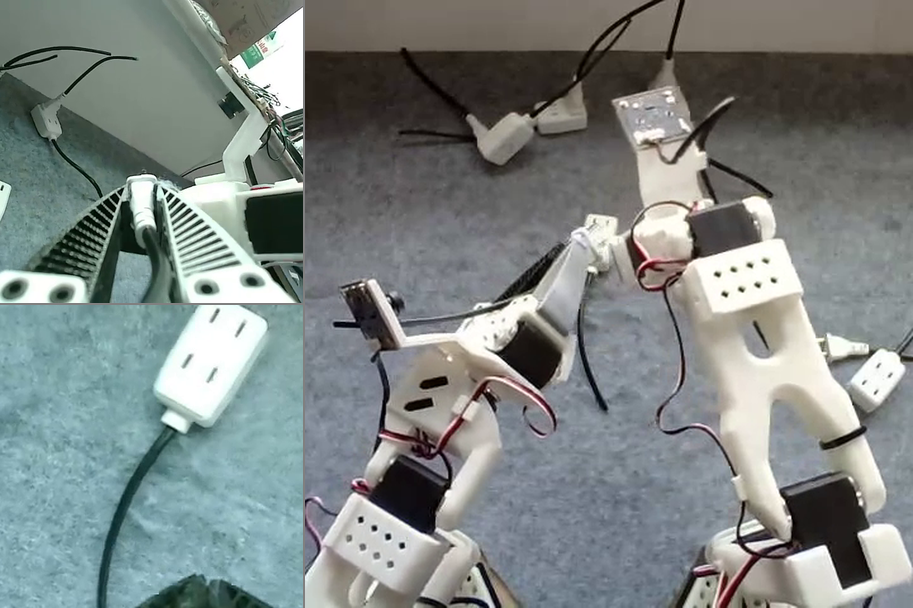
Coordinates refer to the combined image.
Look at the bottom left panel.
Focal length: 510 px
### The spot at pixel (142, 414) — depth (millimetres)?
About 243 millimetres from the camera.

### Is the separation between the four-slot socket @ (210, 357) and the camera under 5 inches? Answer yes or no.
no

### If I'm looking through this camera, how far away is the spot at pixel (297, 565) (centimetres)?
Estimated at 22.2 centimetres.

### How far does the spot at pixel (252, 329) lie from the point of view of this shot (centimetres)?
It's 21.7 centimetres away.

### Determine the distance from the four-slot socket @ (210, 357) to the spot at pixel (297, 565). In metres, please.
Approximately 0.100 metres.

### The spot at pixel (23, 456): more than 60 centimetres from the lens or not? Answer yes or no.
no

